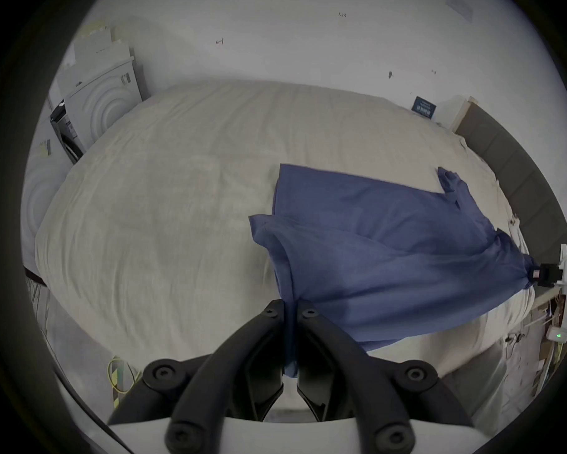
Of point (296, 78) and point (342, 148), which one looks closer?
point (342, 148)

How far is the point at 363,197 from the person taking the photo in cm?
27.6

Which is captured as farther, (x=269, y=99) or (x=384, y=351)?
(x=269, y=99)

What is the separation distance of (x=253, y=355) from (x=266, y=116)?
53.4 centimetres

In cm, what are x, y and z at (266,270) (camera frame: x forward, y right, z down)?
(23.0, -2.2, 5.7)

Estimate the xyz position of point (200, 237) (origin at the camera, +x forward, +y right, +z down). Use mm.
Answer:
(246, -125, 16)

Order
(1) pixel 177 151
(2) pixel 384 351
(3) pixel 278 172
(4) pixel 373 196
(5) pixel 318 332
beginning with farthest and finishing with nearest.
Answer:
(1) pixel 177 151 > (3) pixel 278 172 > (4) pixel 373 196 > (2) pixel 384 351 > (5) pixel 318 332

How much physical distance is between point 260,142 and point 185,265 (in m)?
0.296

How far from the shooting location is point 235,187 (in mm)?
298

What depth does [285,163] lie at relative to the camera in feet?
1.055

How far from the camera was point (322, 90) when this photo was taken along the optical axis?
66.5 centimetres

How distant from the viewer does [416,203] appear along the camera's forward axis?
28.5 centimetres

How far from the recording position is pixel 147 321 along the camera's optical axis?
0.572 ft

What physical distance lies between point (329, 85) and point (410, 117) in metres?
0.486

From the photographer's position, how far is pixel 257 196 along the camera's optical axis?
0.290 m

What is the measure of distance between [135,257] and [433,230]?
525 millimetres

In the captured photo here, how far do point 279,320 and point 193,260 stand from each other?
0.190 metres

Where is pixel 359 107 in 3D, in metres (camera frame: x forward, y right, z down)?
(0.568, 0.304, -0.485)

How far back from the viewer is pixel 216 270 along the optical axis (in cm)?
22.4

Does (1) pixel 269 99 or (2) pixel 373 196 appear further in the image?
(1) pixel 269 99

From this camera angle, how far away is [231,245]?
24.4 centimetres

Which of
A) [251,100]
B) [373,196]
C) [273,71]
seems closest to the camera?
[373,196]

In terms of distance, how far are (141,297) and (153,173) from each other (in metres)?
0.264
